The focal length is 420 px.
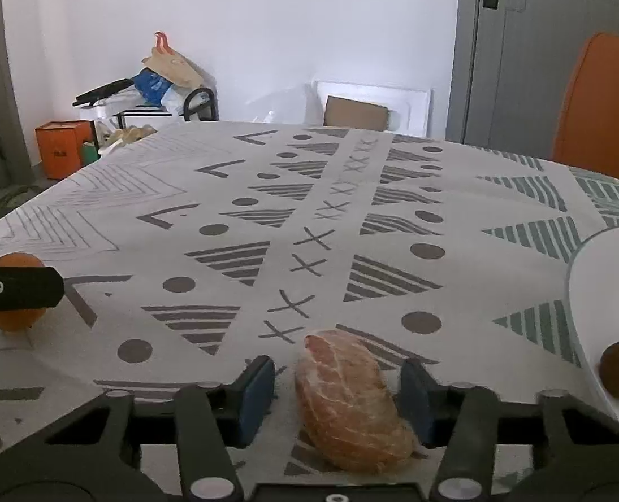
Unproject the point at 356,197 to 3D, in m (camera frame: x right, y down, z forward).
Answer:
(0.033, -0.037, 0.291)

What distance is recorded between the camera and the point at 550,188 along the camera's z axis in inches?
11.68

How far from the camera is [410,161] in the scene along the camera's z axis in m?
0.346

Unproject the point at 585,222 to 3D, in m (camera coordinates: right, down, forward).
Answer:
(0.190, -0.022, 0.247)

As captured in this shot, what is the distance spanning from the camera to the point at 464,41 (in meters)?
1.213

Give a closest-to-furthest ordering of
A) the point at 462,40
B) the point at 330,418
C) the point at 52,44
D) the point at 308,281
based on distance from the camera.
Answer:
the point at 330,418 < the point at 308,281 < the point at 462,40 < the point at 52,44

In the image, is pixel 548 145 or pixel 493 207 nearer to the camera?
pixel 493 207

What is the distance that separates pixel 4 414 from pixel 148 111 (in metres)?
1.707

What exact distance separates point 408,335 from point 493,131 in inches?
53.32

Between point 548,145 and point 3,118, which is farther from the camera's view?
point 3,118

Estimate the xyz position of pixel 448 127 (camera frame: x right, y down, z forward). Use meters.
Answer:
(0.476, -0.433, 1.368)

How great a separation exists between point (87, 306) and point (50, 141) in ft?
7.421

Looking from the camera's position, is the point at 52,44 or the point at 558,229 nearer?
the point at 558,229

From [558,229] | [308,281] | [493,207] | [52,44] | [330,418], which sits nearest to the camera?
[330,418]

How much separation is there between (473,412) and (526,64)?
1444 millimetres

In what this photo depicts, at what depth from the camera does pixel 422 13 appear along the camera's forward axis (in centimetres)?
124.5

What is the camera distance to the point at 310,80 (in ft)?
4.944

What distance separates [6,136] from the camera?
6.398 feet

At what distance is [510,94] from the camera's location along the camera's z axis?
1.234m

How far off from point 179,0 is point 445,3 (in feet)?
3.578

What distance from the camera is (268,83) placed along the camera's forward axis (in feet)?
5.153

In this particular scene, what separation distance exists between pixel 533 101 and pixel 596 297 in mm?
1318

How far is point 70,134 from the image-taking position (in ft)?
6.078
